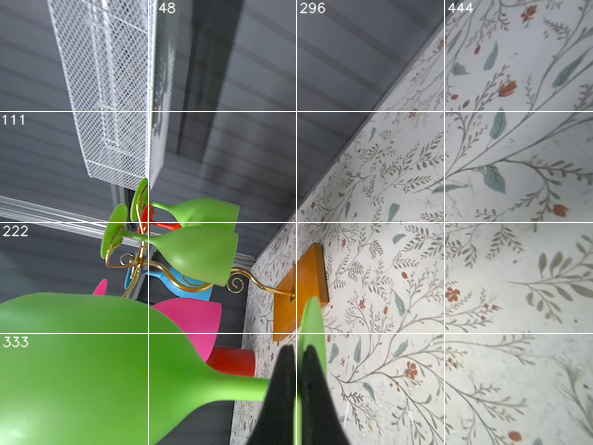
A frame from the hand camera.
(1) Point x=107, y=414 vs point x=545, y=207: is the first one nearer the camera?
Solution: Yes.
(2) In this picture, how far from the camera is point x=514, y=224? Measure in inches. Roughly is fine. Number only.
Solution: 8
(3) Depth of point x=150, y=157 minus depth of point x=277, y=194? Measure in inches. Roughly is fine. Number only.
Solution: -11
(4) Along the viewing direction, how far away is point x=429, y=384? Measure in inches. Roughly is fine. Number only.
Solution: 10
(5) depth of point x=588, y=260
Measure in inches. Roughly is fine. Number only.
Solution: 7
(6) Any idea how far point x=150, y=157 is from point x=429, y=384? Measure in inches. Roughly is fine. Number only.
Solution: 20
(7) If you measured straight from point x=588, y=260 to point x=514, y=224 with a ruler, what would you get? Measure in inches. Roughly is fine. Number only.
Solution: 2
